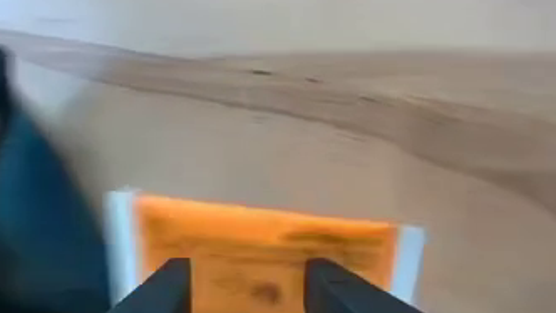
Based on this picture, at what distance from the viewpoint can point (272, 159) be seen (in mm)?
141

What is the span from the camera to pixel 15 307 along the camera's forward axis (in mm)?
133

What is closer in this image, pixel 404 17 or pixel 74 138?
pixel 404 17

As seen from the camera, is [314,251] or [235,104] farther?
[235,104]

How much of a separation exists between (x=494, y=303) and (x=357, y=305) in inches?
1.64

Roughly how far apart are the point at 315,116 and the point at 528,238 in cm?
5.2

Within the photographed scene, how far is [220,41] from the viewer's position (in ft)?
0.491

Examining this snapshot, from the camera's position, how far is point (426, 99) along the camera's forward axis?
0.118 m

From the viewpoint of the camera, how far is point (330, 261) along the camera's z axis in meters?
0.105

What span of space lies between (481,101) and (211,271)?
0.065 m

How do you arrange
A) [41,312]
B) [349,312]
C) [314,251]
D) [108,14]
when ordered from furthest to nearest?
[108,14], [41,312], [314,251], [349,312]

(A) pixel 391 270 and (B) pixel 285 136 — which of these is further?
(B) pixel 285 136

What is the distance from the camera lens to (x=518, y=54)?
0.355 ft

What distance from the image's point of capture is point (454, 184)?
11.6 centimetres

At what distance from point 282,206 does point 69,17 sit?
11.0 centimetres

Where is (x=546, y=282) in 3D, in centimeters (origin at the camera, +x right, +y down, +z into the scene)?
(4.9, 2.3, 10.6)

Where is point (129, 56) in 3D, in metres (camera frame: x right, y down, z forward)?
(-0.048, -0.032, 0.172)

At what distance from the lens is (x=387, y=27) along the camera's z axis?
0.122 meters

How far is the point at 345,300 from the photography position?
86 millimetres

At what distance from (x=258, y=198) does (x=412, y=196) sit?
0.041 metres

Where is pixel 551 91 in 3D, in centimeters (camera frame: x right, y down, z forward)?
(4.8, -1.1, 10.5)

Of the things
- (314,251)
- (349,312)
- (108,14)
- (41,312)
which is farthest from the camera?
(108,14)
